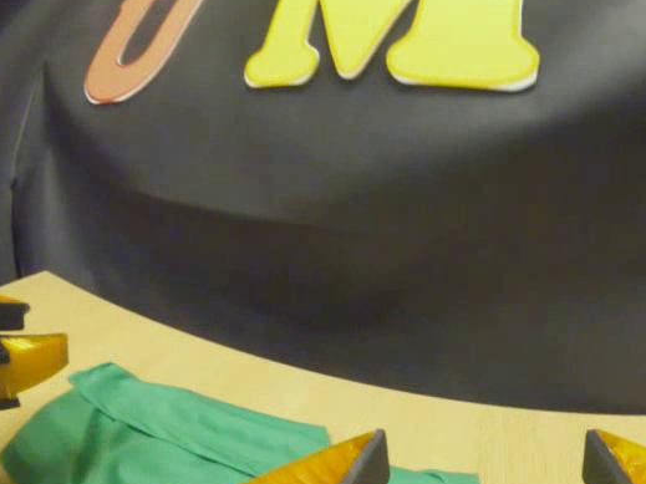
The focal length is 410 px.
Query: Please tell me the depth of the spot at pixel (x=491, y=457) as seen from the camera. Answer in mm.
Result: 293 millimeters
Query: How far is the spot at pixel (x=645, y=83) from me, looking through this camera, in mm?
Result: 234 millimeters
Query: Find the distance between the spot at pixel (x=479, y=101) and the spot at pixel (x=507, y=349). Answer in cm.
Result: 28.4 centimeters
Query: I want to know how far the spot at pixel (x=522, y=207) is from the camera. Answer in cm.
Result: 32.6 centimeters
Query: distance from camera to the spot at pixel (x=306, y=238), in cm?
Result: 44.0 centimeters
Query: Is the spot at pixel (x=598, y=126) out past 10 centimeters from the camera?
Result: yep
